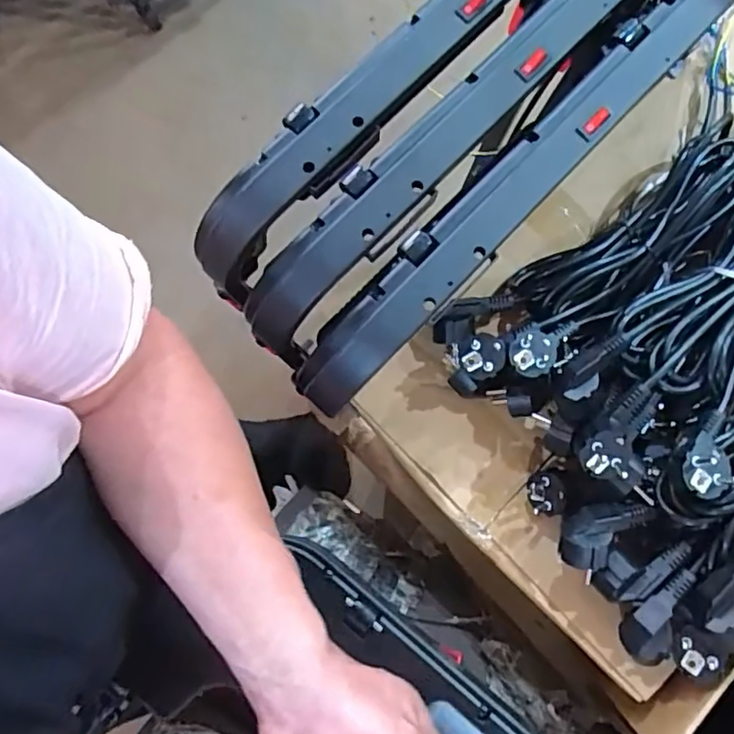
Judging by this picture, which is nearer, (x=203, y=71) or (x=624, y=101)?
(x=624, y=101)

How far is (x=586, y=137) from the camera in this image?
0.41 meters

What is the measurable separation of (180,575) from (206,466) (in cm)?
7.2

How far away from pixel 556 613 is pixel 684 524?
124 mm

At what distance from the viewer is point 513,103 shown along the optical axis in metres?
0.43

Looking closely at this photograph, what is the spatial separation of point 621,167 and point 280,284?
326 mm

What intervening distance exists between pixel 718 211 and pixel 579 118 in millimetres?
168

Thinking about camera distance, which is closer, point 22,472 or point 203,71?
point 22,472

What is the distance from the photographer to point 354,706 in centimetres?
38.0

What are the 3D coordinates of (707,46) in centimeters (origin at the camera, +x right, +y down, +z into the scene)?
(32.0, -30.2, 51.5)

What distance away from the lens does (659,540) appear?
1.404ft

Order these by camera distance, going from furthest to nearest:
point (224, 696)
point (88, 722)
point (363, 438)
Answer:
point (363, 438) → point (224, 696) → point (88, 722)

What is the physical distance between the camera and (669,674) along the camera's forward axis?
42.5cm

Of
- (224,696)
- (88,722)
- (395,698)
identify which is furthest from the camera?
(224,696)

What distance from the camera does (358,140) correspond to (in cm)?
44.3

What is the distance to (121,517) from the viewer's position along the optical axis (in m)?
0.43

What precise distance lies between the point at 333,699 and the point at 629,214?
1.386ft

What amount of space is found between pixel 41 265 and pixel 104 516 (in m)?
0.21

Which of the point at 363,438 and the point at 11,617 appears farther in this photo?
the point at 363,438

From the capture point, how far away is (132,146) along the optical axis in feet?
6.19

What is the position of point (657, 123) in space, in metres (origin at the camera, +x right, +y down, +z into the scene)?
(0.275, -0.231, 0.528)

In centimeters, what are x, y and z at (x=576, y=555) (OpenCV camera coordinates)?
(14.6, 13.0, 40.7)

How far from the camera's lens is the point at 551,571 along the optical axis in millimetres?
466
